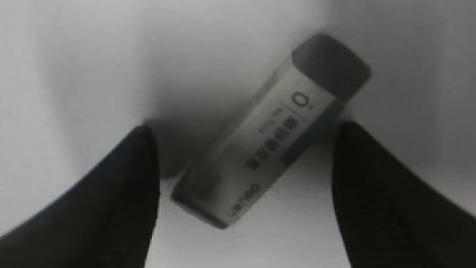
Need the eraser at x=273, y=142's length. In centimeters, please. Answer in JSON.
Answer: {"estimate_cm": 5.8}
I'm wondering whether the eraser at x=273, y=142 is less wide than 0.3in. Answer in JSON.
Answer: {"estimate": false}
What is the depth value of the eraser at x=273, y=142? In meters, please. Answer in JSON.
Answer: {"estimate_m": 0.112}
